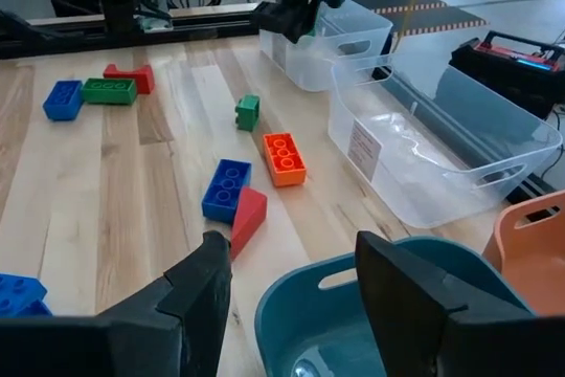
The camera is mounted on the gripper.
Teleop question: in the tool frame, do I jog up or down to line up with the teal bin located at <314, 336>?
Down
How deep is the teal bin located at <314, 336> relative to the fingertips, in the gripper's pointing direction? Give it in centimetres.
~9.1cm
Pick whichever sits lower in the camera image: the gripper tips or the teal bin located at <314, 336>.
The teal bin located at <314, 336>
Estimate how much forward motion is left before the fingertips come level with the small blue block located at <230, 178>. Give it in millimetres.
~220mm
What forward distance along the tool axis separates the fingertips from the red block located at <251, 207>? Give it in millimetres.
~177mm
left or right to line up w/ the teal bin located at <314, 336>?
Right
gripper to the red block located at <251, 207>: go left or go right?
Left
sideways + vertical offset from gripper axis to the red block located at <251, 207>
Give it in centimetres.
1.8cm to the left, 6.1cm down
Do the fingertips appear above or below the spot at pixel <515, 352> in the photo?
Above
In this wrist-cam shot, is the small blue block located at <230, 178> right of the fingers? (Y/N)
N
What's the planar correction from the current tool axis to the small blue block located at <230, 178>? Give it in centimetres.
3.9cm to the left, 4.9cm down
